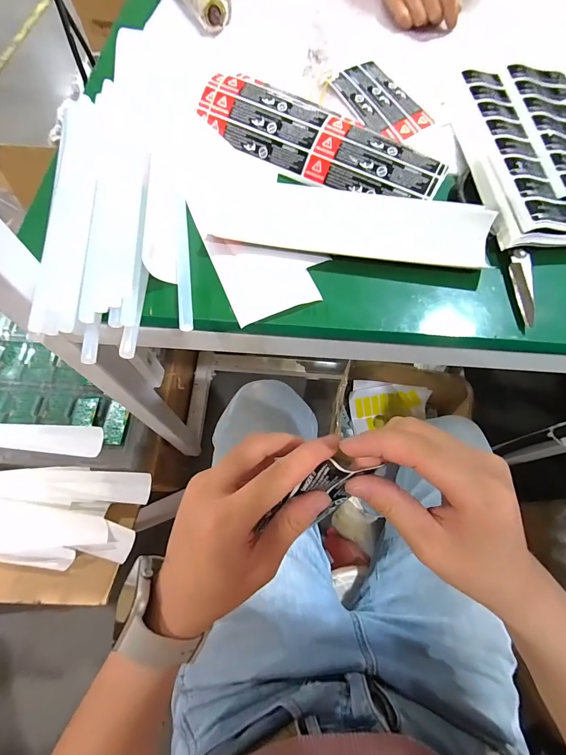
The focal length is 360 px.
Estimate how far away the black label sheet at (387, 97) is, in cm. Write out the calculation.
Opposite edges: (344, 69), (413, 136)
Physical size ≈ 10.7 cm
Apparent size = √((413 − 344)² + (136 − 69)²) = 96 px
Distance = focal length × physical size / apparent size = 360 × 10.7 / 96 = 40.1 cm
